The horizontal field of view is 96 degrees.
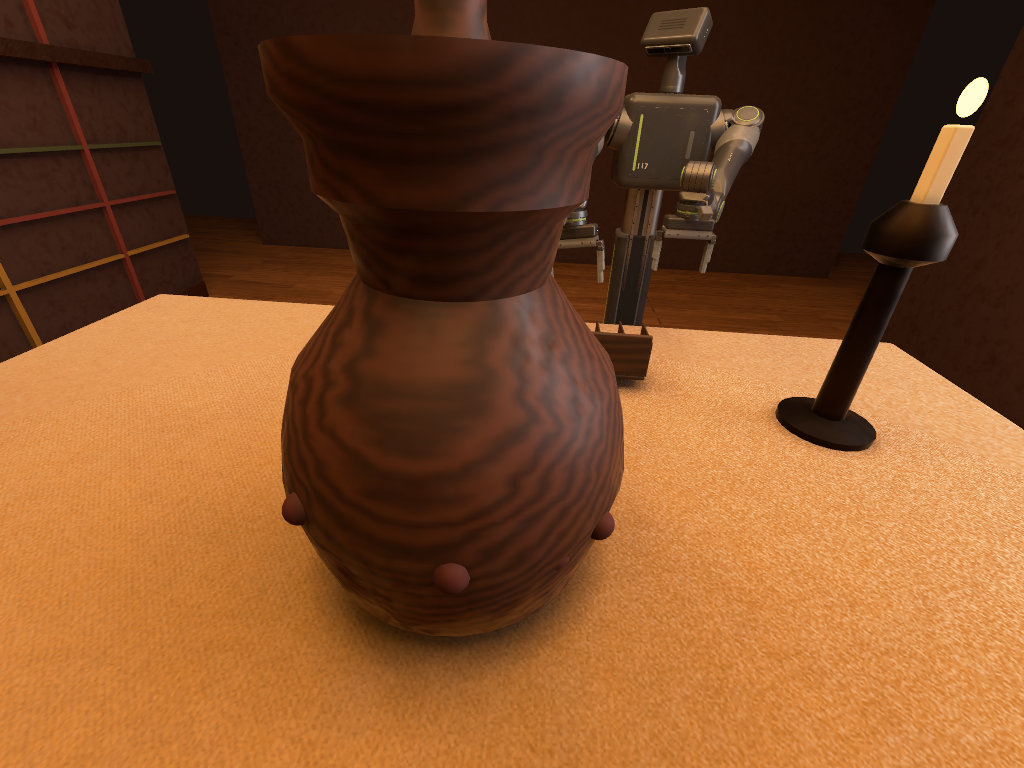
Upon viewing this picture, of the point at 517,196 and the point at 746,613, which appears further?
the point at 746,613

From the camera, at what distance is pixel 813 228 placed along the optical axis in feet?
14.712

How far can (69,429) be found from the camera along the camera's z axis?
2.793 feet

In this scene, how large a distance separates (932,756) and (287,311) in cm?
156.2

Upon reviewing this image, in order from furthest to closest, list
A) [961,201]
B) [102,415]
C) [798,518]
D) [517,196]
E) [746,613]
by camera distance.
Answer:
[961,201] > [102,415] > [798,518] > [746,613] > [517,196]

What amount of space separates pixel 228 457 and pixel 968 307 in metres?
3.680

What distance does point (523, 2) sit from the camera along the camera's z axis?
3812 millimetres

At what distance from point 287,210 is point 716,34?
14.178 feet

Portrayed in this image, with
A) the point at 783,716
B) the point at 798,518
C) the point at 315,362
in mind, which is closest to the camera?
the point at 315,362

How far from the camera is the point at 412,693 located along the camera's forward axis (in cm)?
48.5

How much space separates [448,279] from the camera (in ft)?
1.265

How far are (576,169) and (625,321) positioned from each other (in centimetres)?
163.2

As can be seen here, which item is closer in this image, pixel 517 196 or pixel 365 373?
pixel 517 196

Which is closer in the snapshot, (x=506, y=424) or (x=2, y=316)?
(x=506, y=424)

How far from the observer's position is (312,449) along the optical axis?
0.420 m

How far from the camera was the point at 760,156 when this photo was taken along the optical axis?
4.220m

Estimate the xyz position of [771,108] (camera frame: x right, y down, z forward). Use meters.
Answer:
(2.285, -2.425, 4.033)

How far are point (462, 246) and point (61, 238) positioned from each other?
330.4 cm

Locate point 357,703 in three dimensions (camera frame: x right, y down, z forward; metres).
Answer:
(-0.160, 0.331, 0.474)

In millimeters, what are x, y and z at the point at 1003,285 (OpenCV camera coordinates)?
(2634, -528, 2455)

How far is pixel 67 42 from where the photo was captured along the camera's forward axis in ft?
8.078

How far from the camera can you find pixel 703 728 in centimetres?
46.7

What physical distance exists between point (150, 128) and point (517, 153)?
12.756 feet
